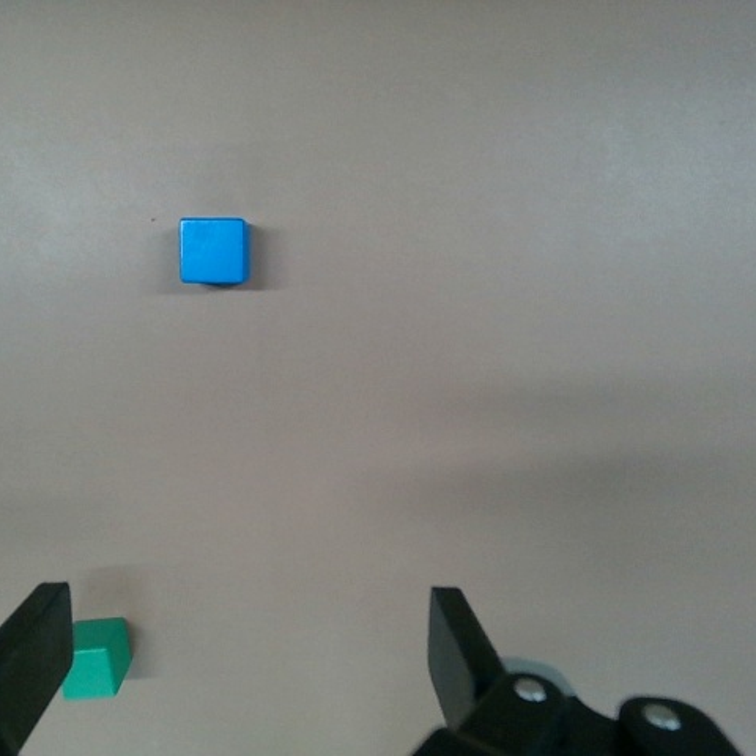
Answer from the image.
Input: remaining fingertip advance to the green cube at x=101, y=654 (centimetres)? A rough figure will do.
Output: Approximately 35 centimetres.
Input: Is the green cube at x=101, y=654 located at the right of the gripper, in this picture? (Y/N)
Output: N.
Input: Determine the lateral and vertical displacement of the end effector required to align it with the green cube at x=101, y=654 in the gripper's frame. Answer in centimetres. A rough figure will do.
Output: 16 centimetres left; 22 centimetres down.
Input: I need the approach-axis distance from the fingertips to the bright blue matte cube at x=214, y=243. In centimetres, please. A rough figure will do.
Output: Approximately 32 centimetres.
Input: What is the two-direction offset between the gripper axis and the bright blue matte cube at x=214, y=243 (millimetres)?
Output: 49 millimetres left; 128 millimetres up.
